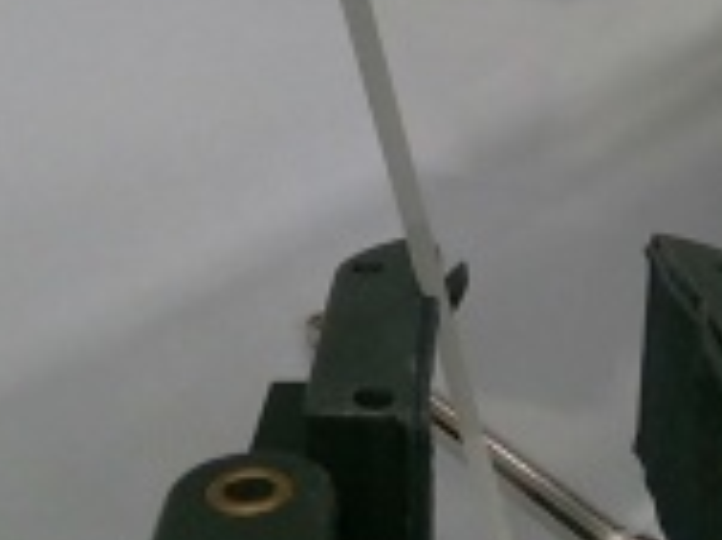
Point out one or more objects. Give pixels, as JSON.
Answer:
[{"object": "metal standoff pin", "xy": [542, 508]}]

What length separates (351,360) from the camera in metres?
0.088

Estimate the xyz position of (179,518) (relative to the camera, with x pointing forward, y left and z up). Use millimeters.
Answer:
(72, 12, -17)

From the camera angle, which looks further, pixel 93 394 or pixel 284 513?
pixel 93 394

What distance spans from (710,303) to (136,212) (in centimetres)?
11.6

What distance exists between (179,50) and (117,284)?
0.183 ft

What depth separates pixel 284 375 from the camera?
0.548 ft

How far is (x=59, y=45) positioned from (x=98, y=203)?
0.132 feet

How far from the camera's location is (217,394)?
165 millimetres

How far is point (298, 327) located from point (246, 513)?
0.101 metres

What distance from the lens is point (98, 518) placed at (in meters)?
0.153

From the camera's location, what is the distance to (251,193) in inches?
7.39

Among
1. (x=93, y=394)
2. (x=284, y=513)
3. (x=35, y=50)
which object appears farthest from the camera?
(x=35, y=50)

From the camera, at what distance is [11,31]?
0.208m

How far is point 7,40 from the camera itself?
8.10 inches

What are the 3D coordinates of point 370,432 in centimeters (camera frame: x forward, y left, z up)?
(8.0, -0.1, -1.2)

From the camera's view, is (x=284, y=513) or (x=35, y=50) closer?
(x=284, y=513)

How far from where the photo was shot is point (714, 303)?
0.093 m
